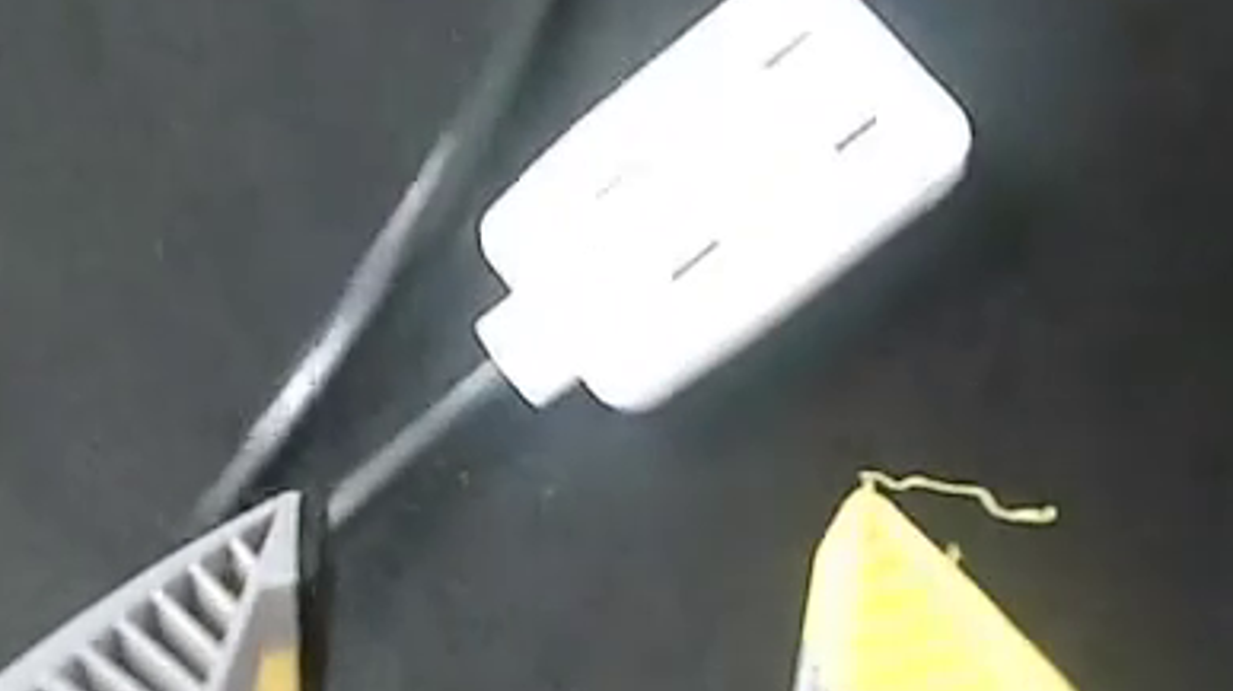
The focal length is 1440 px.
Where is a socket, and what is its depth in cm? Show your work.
Position in the image: (724, 186)
Endpoints: (502, 372), (899, 43)
Span in pixels = √((899 - 502)² + (372 - 43)²) = 516 px
Actual span ≈ 5.8 cm
Depth = focal length · actual span / span in pixels = 1440 · 5.8 / 516 = 16.2 cm
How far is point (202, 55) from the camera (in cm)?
19.8
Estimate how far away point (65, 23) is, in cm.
20.5
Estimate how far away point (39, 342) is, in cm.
20.2
